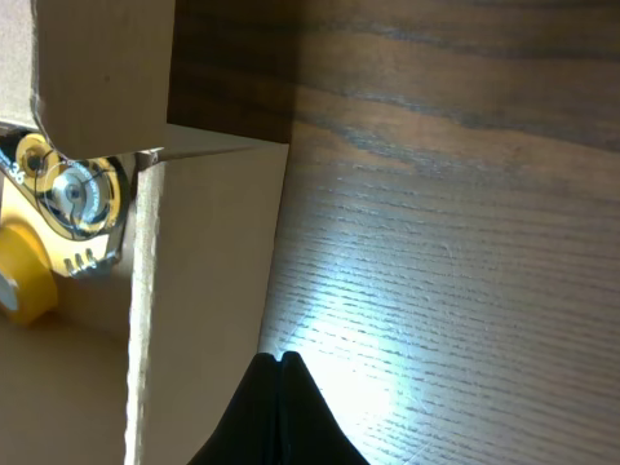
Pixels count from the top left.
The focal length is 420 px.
What's the z-distance of the spot at pixel [105, 194] from the camera? A rough figure will do. Write numbers in words.
Eight inches.
What's the depth to the spot at pixel [367, 240]? A rough figure will do. Write numbers in words.
Seven inches.
I want to know how far the spot at pixel [284, 141] is from the camera. A rough figure will do. Write numbers in words.
Seven inches.
